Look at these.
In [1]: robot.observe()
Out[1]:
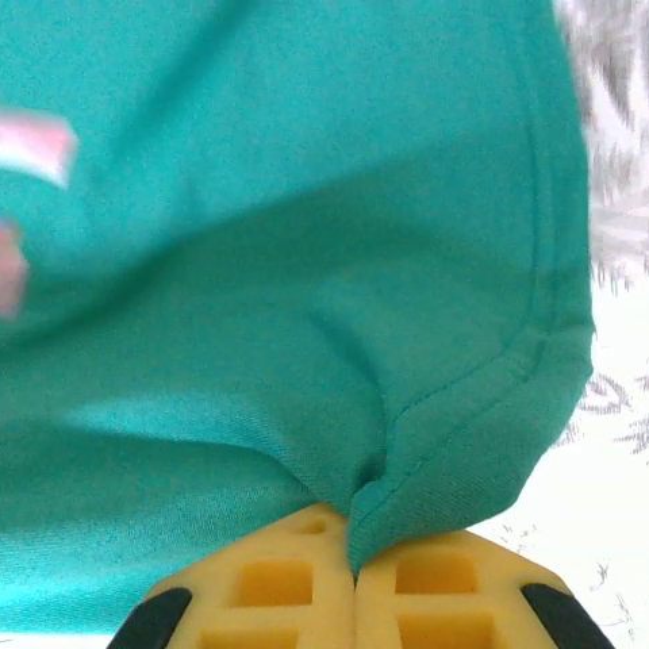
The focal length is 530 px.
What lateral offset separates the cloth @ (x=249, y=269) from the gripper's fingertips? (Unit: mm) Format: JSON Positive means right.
{"right_mm": -38}

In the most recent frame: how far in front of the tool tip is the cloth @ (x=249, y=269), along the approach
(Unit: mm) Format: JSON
{"estimate_mm": 122}

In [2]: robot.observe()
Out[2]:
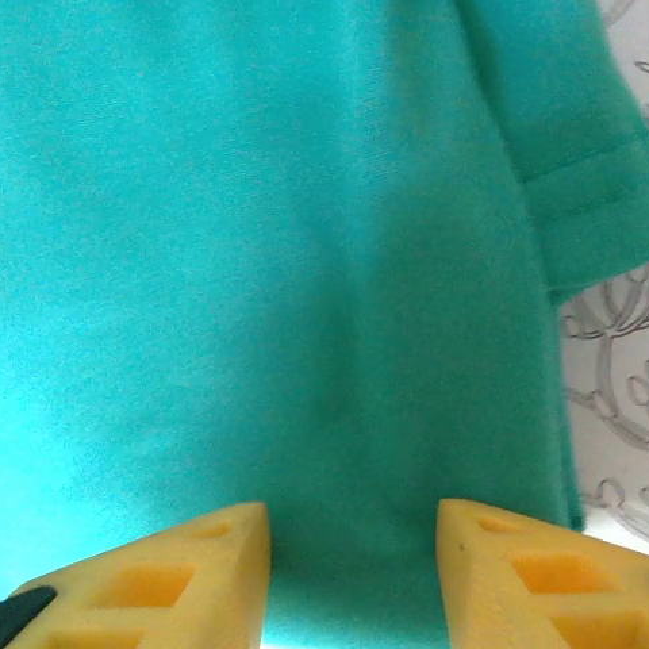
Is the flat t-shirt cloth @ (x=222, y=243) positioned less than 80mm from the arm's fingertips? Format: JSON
{"estimate": true}

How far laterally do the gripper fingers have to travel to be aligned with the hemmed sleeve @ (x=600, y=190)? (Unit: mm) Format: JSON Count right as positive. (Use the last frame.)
{"right_mm": 45}

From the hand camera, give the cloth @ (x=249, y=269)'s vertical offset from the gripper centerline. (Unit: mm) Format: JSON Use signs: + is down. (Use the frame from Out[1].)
{"down_mm": -5}

